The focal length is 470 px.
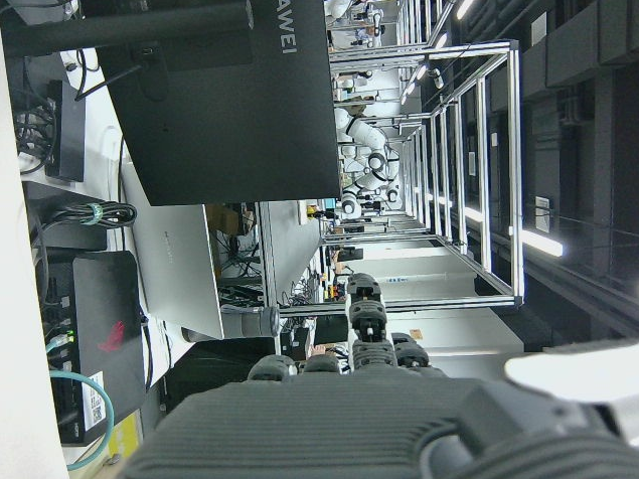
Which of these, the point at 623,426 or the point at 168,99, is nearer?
the point at 623,426

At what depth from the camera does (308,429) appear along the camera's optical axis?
0.272 ft

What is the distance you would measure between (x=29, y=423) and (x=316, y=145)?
0.48 meters

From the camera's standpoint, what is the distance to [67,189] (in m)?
0.69

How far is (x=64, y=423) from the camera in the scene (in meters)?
0.61

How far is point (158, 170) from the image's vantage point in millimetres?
721

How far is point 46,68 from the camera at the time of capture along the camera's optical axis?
0.66 meters

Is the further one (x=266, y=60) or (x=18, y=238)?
(x=266, y=60)

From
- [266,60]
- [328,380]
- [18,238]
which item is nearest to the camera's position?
[328,380]

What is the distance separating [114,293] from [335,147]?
0.41 metres

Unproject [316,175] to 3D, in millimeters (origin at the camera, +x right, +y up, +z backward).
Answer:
(-4, 94, -689)

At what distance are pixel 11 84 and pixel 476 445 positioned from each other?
2.356 feet

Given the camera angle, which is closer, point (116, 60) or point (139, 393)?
point (116, 60)

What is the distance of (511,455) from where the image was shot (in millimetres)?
61

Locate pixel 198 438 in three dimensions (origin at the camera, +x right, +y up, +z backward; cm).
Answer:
(-2.2, -3.5, -8.3)

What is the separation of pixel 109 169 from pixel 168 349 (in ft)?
1.28

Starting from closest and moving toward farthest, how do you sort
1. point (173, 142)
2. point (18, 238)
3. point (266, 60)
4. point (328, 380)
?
point (328, 380), point (18, 238), point (266, 60), point (173, 142)

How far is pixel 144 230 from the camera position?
2.868 ft

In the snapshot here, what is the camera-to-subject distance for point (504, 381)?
0.243 feet

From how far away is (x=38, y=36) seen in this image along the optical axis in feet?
1.75

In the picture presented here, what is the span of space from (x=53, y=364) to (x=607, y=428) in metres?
0.70

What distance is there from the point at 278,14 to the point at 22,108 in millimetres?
355

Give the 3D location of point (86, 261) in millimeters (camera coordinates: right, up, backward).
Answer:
(-333, -31, -666)
